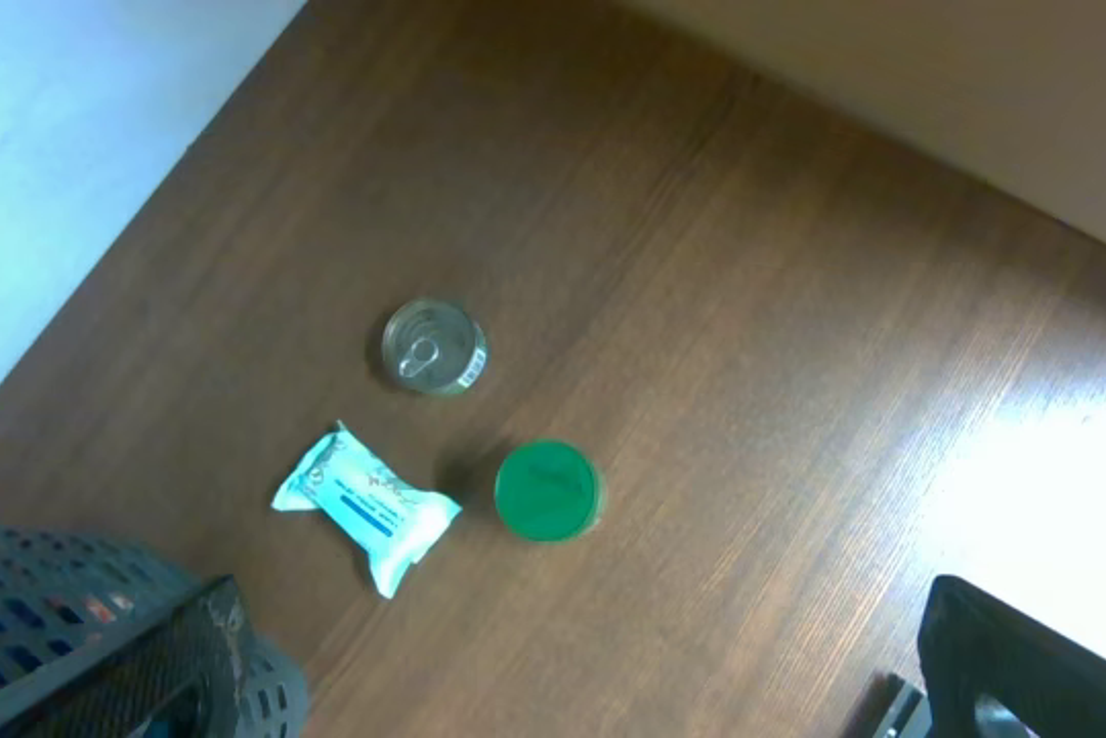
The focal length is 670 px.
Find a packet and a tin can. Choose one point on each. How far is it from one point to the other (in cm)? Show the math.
Packet: at (392, 515), depth ≈ 48.3 cm
Tin can: at (433, 345), depth ≈ 51.3 cm
Difference in the image plane ≈ 12.7 cm
Depth difference = 51.3 − 48.3 = 3.0 cm
Total distance = √(difference in the image plane² + depth difference²) = √(12.7² + 3.0²) = 13.0 cm
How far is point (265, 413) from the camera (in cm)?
55.2
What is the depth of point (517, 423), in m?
0.52
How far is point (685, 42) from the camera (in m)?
0.58
